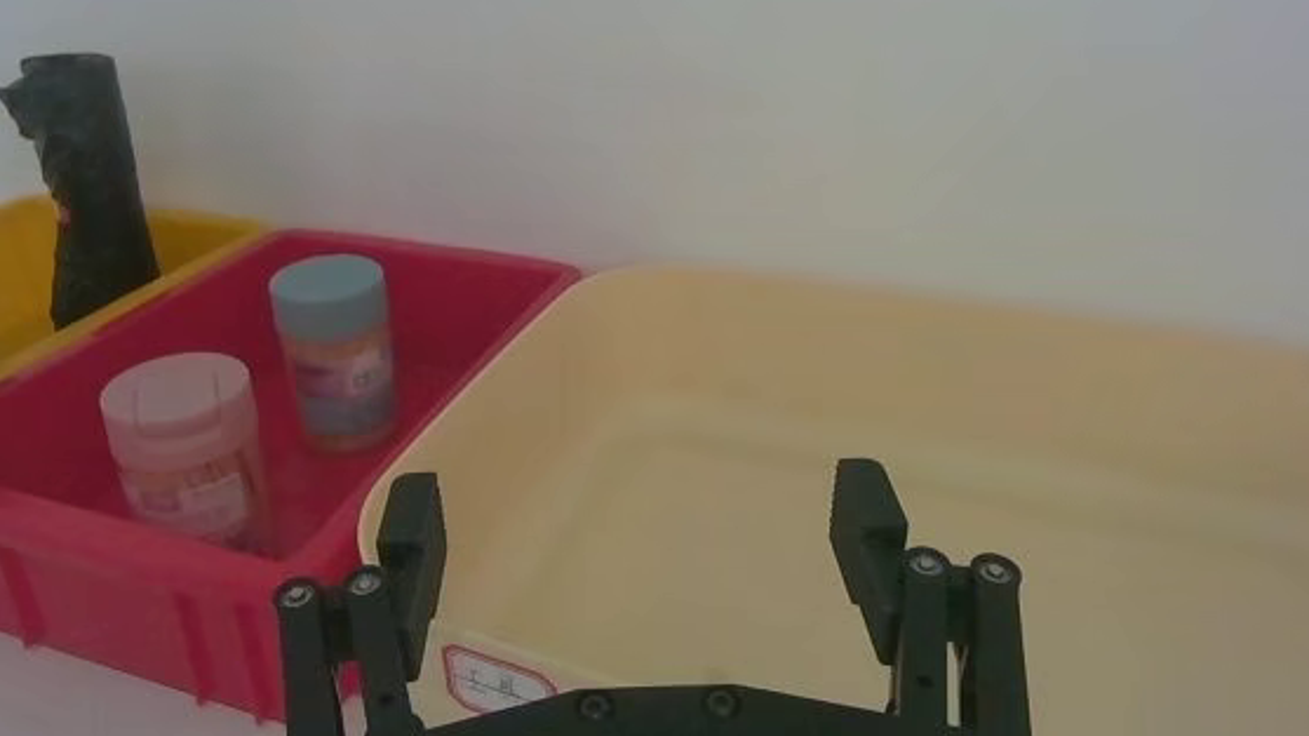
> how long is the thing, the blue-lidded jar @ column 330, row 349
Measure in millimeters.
87
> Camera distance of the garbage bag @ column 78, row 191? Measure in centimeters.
45.0
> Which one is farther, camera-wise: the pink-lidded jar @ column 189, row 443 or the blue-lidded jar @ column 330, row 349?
blue-lidded jar
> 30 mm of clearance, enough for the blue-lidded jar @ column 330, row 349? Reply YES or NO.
NO.
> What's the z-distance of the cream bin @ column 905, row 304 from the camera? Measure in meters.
0.400
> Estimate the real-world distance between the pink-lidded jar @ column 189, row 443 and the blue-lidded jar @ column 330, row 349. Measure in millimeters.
95
